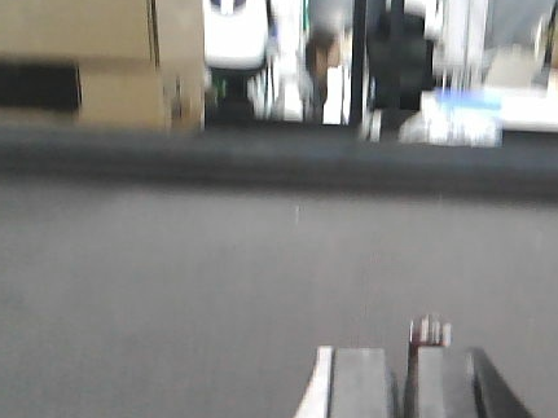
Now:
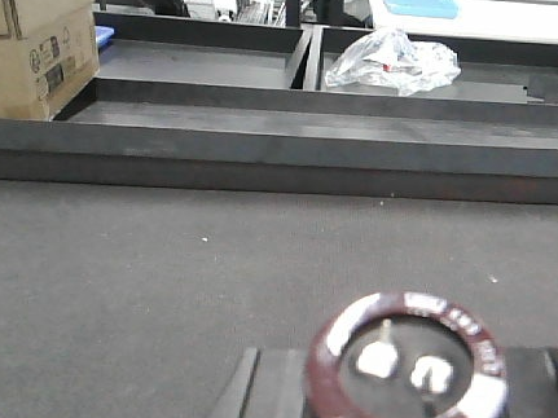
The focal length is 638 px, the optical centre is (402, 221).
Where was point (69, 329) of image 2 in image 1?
[197, 253]
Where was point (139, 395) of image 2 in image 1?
[255, 284]
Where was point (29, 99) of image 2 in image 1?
[159, 113]
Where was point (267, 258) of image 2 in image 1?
[348, 223]
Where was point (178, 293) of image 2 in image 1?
[278, 238]
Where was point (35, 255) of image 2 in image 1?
[165, 219]
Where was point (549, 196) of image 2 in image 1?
out of view
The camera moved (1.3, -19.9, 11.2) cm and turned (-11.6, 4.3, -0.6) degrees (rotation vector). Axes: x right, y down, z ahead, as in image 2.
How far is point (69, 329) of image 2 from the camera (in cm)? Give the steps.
Same point in image 1: (197, 253)
Lens distortion: small
Corrected for the turn = (197, 253) rotated by (11.6, -4.3, 0.6) degrees = (140, 120)
Parallax in y = 120 − 329 = -209 px
Pixels from centre = 120 − 221 = -101 px
Depth = (focal length × move down − pixels from centre × move ahead) ÷ parallax = (638 × (-19.9) − (-101) × 11.2) ÷ (-209) = (-12696.2 − (-1131.2)) ÷ (-209) = -11565 ÷ (-209) = 55.3 cm
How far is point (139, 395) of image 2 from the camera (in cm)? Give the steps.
Same point in image 1: (255, 284)
Lens distortion: small
Corrected for the turn = (255, 284) rotated by (11.6, -4.3, 0.6) degrees = (203, 152)
Parallax in y = 152 − 395 = -243 px
Pixels from centre = 152 − 221 = -69 px
Depth = (focal length × move down − pixels from centre × move ahead) ÷ parallax = (638 × (-19.9) − (-69) × 11.2) ÷ (-243) = (-12696.2 − (-772.8)) ÷ (-243) = -11923.4 ÷ (-243) = 49.1 cm
